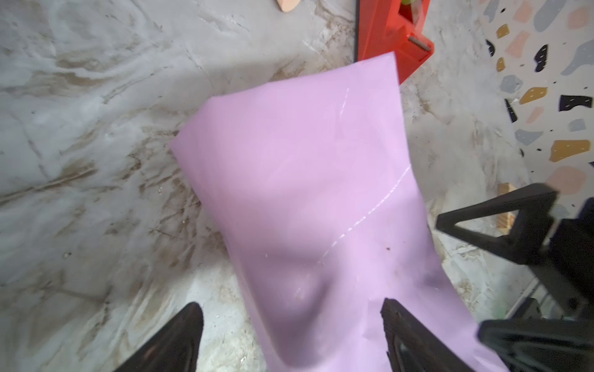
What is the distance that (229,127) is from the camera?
10.2cm

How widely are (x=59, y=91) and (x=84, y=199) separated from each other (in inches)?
2.82

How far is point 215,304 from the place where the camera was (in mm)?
164

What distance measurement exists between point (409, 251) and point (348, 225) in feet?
0.18

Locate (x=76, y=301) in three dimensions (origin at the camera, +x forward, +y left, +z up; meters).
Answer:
(0.132, 0.138, -0.062)

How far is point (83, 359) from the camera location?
0.425 feet

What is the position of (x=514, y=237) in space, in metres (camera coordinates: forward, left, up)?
(0.178, -0.191, -0.032)

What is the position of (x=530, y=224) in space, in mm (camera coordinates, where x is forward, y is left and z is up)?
(169, -194, -21)

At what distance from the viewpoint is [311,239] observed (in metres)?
0.11

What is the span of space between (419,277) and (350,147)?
99 millimetres

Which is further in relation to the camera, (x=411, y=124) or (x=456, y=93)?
(x=456, y=93)

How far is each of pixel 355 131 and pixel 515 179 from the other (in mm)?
484

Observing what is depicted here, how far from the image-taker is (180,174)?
0.543 ft

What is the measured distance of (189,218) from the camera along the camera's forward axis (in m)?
0.16

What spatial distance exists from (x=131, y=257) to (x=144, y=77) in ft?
0.42

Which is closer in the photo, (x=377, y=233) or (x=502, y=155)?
(x=377, y=233)

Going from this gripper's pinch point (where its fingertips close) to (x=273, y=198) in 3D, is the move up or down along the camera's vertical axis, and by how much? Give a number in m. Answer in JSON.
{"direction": "up", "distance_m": 0.050}

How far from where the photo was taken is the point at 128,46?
0.532 feet

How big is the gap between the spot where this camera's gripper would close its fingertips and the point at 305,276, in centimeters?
2.1

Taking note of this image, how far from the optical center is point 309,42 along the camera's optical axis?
23.7cm

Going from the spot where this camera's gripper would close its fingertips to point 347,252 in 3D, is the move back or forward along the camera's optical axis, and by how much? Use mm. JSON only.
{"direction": "forward", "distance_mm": 27}

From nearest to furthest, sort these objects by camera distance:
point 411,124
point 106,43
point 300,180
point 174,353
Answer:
point 174,353 → point 300,180 → point 106,43 → point 411,124

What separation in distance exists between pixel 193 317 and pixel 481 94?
55.5 centimetres

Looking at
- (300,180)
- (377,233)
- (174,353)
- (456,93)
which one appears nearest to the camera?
(174,353)

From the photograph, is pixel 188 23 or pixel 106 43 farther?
pixel 188 23

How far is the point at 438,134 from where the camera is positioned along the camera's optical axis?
0.32m

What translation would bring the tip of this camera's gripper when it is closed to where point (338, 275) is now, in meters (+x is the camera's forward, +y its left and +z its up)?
(0.023, -0.027, 0.010)
